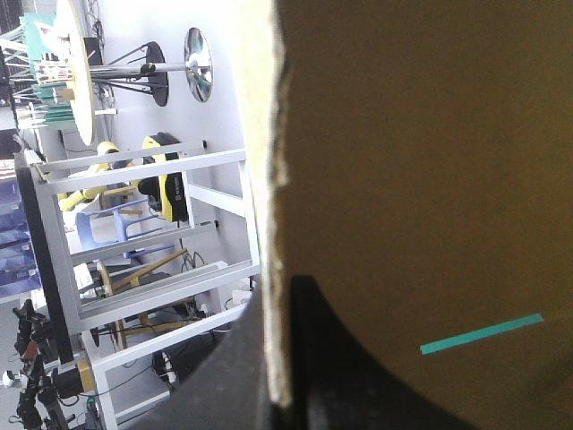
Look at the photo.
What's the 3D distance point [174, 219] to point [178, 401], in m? ~3.669 m
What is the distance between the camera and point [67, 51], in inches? That's 98.6 in.
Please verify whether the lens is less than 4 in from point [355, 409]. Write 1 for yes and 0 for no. 1
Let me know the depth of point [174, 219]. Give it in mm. It's 3624 mm away.
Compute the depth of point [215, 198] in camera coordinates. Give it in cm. It's roughly 281.1 cm from the lens.
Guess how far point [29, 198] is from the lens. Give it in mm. Around 1632 mm.
